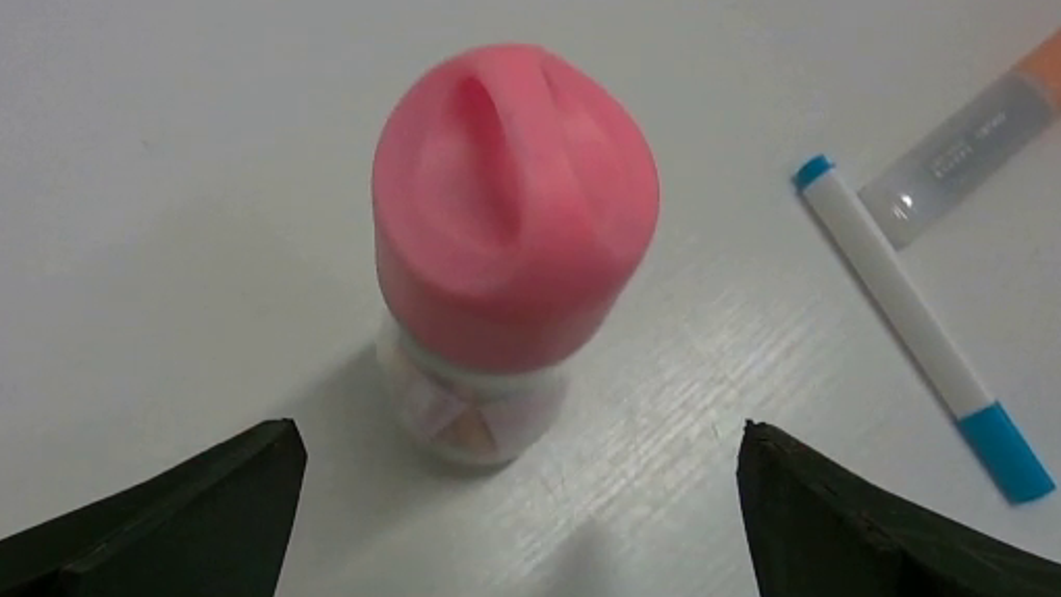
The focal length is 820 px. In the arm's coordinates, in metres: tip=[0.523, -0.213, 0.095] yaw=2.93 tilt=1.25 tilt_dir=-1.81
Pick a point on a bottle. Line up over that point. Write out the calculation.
Bottle: at (514, 188)
Spot straight below the gripper: (495, 517)
Error right in the picture ≈ -0.003 m
Error up in the picture ≈ 0.020 m
Picture right, in the arm's axes = (cos(yaw), sin(yaw)) = (cos(2.93), sin(2.93)) = (-0.978, 0.210)
Picture up, in the arm's axes = (-sin(yaw), cos(yaw)) = (-0.210, -0.978)
Move = error right × picture right + error up × picture up = -0.003 × (-0.978, 0.210) + 0.020 × (-0.210, -0.978) = (-0.001, -0.020) m
Goal = tip + move = (0.523, -0.213) + (-0.001, -0.020) = (0.522, -0.233) m
Length of the move = √((-0.001)² + (-0.020)²) = 0.02002 m
Lined up to begin with (within 0.02 m)? 0.02002 ≥ 0.02, so no
